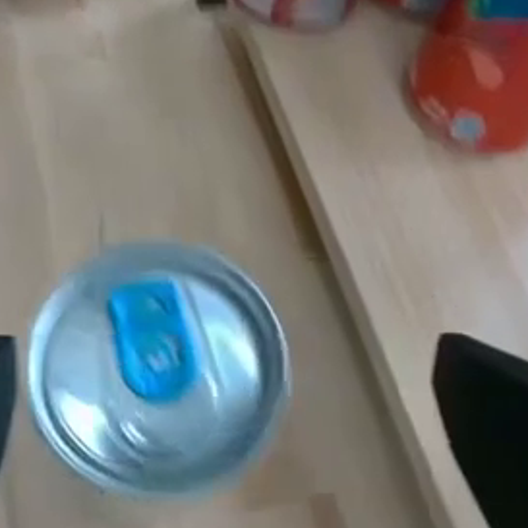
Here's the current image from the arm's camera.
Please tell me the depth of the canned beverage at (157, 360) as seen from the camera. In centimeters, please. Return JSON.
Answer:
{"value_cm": 12.2}
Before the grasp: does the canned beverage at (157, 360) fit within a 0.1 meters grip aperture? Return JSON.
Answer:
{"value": true}
